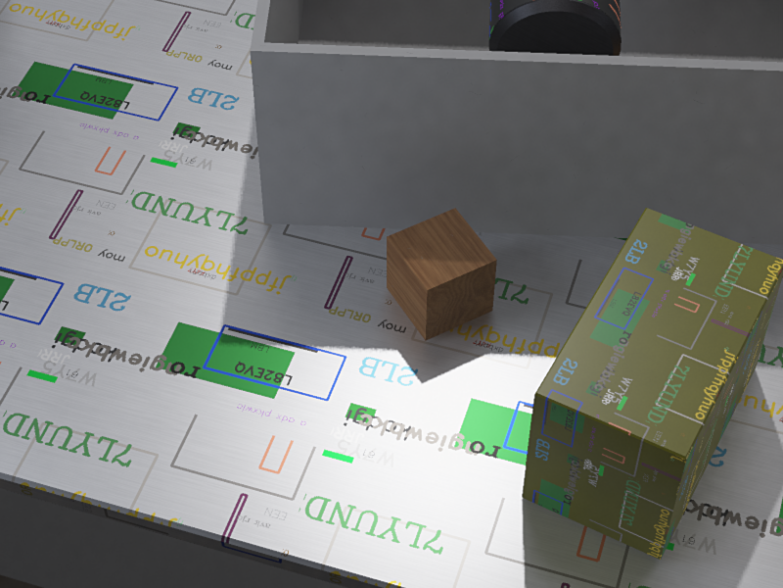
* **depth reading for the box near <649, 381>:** 0.686 m
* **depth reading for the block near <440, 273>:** 0.779 m
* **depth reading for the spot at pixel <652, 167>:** 0.805 m
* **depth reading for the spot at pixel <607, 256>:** 0.838 m
